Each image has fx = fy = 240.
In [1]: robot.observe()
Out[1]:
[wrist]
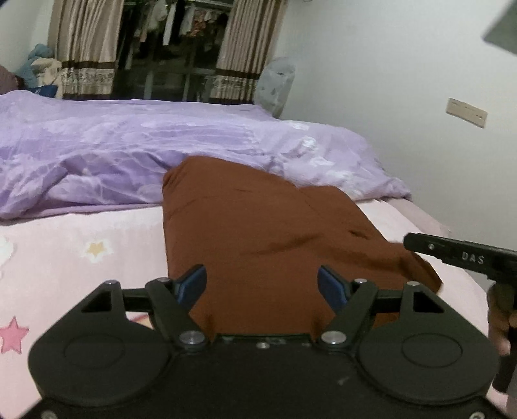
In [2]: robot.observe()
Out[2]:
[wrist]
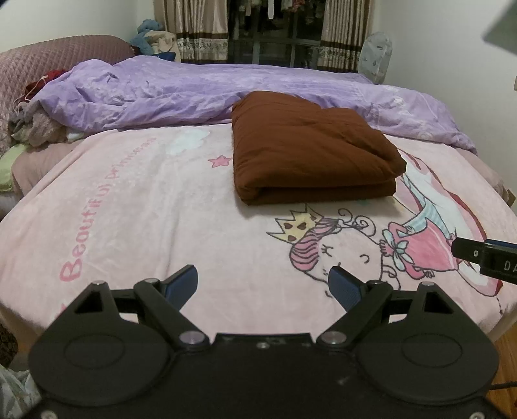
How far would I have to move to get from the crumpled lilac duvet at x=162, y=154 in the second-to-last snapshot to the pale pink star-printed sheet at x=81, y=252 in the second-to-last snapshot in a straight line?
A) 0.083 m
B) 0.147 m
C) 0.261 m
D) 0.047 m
C
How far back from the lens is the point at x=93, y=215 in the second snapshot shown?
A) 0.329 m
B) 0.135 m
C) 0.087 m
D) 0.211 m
A
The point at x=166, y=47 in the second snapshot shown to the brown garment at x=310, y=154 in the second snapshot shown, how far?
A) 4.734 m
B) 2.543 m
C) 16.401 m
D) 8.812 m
B
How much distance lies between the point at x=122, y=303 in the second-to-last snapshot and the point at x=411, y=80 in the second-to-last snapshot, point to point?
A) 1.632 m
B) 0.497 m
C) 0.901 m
A
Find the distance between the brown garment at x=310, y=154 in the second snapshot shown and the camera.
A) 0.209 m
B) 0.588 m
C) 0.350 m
C
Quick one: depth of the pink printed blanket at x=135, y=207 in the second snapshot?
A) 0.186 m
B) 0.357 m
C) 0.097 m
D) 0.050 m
B
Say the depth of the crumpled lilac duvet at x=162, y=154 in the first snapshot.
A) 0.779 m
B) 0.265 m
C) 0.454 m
C
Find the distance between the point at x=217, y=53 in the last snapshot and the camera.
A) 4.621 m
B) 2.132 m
B
